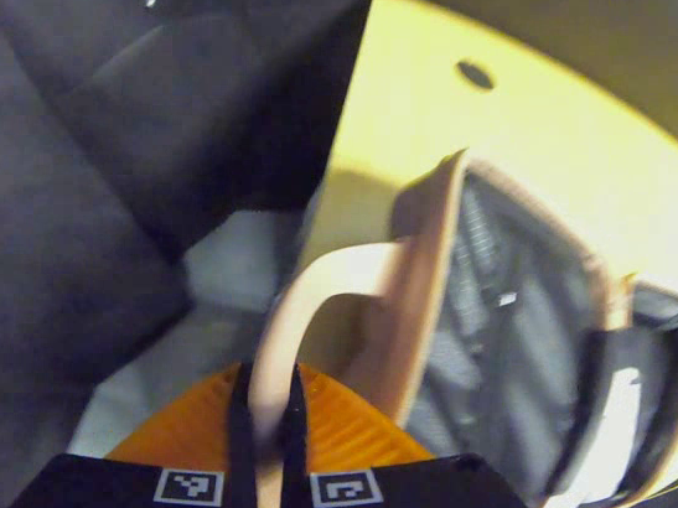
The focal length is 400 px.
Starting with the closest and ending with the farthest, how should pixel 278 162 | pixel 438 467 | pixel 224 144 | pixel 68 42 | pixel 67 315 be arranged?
pixel 438 467 < pixel 68 42 < pixel 67 315 < pixel 224 144 < pixel 278 162

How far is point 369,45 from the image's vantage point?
0.40 m

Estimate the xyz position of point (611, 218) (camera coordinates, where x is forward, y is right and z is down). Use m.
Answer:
(0.407, 0.339, -0.031)

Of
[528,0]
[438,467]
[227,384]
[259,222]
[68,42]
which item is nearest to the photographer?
[438,467]

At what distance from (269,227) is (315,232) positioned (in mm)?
800

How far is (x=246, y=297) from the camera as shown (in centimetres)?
102.1

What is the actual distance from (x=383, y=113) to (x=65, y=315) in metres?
0.56

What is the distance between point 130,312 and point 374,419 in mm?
716

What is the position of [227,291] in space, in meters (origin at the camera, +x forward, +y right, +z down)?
(1.011, -0.284, 0.116)

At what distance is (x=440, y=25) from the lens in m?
0.44

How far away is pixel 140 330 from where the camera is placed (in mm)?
783

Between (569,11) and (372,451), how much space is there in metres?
0.56

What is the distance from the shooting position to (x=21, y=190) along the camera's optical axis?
0.31 m

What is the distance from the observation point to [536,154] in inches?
16.01

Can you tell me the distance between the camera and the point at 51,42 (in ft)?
0.85

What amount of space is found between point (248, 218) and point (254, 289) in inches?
8.67

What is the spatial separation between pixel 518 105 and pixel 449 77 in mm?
100

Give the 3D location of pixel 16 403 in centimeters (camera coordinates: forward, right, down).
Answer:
(50.9, -56.0, 35.1)

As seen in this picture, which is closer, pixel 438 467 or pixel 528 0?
pixel 438 467

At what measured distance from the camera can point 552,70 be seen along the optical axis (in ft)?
1.54

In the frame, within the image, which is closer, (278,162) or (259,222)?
(278,162)

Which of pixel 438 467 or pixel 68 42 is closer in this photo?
pixel 438 467

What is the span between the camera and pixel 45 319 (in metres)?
0.47
